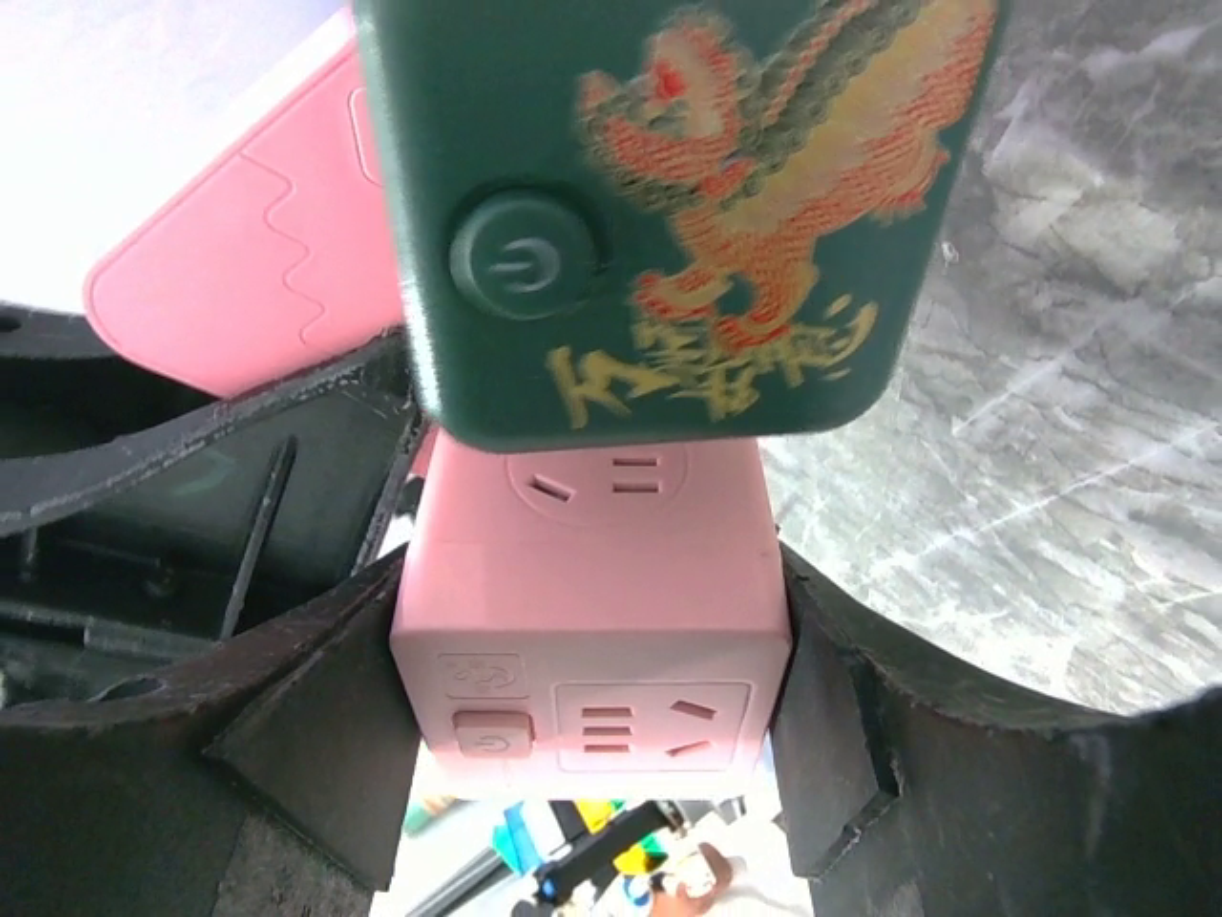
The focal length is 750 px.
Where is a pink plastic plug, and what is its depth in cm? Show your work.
Pixel: (592, 631)
Edges: (398, 614), (787, 621)
Span in pixels = √((787 - 398)² + (621 - 614)²) = 389 px
Real span ≈ 5.5 cm
Depth = focal length · real span / span in pixels = 750 · 5.5 / 389 = 10.6 cm
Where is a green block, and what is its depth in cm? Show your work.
Pixel: (669, 211)
Edges: (394, 225), (938, 225)
Span in pixels = 938 - 394 = 544 px
Real span ≈ 5.2 cm
Depth = focal length · real span / span in pixels = 750 · 5.2 / 544 = 7.2 cm
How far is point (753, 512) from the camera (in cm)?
12.1
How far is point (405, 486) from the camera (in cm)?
16.0
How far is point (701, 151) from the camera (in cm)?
6.5
